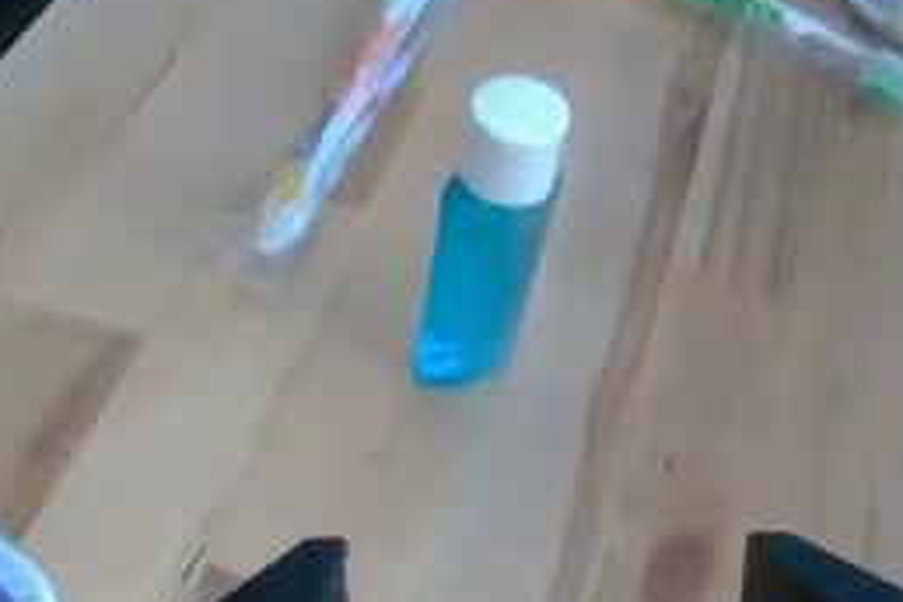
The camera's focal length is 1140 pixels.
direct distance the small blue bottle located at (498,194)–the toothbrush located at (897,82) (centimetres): 22.5
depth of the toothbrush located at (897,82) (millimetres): 411
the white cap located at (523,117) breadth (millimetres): 20
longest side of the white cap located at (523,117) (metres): 0.029
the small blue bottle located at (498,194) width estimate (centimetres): 2.5
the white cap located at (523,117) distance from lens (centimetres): 25.0
